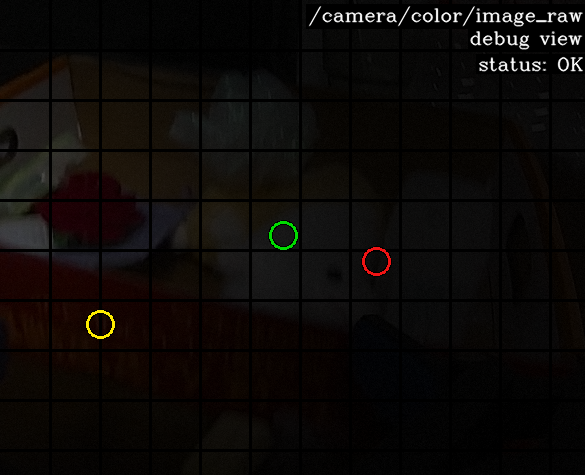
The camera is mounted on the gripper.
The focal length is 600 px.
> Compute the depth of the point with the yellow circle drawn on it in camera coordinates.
0.223 meters.
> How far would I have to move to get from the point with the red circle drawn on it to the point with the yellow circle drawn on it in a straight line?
0.114 meters.
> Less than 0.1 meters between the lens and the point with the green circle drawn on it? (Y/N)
N.
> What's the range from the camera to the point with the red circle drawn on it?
0.247 meters.
